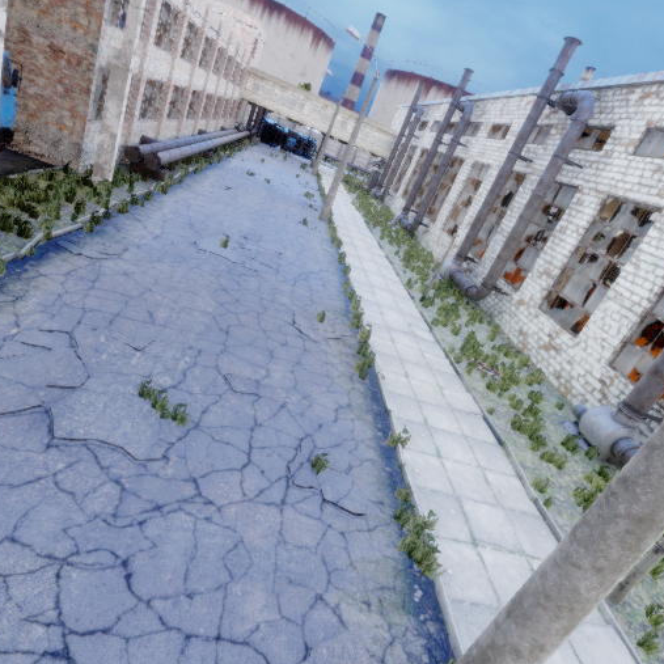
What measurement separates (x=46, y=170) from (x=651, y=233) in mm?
20354

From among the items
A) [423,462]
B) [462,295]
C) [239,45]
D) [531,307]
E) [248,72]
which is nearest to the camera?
[423,462]

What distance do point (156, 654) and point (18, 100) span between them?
18421 millimetres

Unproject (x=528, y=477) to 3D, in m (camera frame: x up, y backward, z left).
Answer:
(-3.24, -9.70, -4.46)

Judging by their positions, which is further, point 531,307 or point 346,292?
point 531,307

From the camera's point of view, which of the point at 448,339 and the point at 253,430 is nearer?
the point at 253,430

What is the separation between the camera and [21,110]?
15.0m

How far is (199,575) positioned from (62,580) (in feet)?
4.65

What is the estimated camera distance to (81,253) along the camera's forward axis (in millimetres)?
10649

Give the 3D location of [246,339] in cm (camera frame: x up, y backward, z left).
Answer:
(-15, -1023, 205)

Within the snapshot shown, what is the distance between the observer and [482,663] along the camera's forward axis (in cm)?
386

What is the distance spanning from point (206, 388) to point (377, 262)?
1527 centimetres

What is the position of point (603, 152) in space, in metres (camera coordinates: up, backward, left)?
(7.31, -16.30, -11.01)

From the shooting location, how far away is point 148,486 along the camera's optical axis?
598 centimetres

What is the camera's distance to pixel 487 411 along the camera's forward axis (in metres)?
11.6

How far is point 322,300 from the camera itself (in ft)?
46.9

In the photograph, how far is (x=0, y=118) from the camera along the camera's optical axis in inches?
490

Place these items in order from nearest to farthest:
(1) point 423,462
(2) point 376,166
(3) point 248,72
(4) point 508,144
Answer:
(1) point 423,462 < (4) point 508,144 < (3) point 248,72 < (2) point 376,166

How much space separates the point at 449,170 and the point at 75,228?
28579 mm

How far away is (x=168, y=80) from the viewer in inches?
870

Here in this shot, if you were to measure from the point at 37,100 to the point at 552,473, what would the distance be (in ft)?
67.3

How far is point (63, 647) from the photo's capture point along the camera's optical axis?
4.25 metres

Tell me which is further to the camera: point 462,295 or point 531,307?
point 462,295
